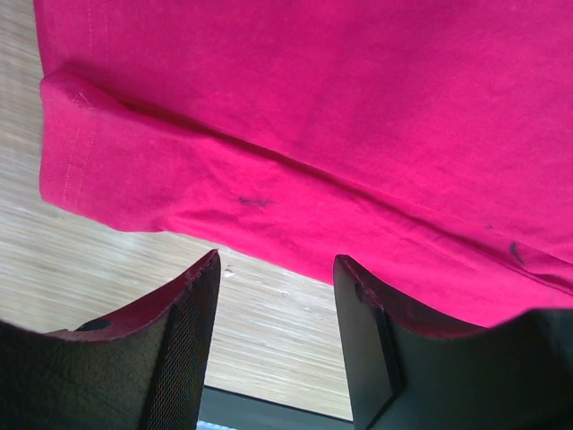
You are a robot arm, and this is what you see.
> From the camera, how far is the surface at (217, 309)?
299 mm.
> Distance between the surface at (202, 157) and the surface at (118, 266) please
140 mm.
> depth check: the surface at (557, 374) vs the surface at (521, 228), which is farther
The surface at (521, 228).
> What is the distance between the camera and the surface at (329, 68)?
155 mm.
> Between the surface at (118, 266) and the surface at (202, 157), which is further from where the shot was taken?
The surface at (118, 266).
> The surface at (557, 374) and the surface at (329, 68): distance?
145 mm.
